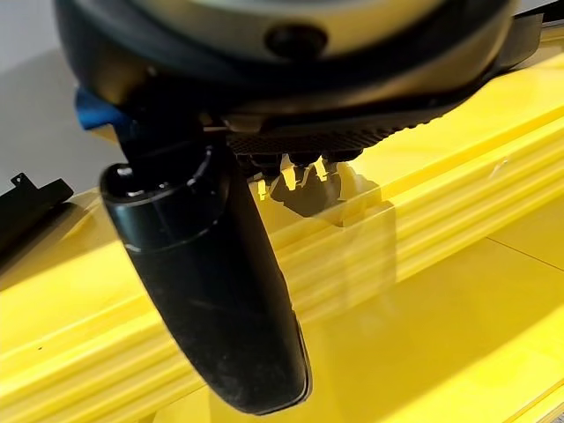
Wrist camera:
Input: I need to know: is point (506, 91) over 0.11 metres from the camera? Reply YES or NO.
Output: YES
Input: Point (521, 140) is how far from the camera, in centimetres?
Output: 12.8 centimetres or so.
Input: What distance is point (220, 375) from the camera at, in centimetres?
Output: Maybe 6.4 centimetres.
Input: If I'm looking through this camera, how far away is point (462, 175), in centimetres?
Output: I'd say 12.0 centimetres.
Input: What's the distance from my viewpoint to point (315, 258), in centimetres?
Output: That's 11.3 centimetres.
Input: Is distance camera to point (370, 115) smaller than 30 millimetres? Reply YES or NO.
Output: NO
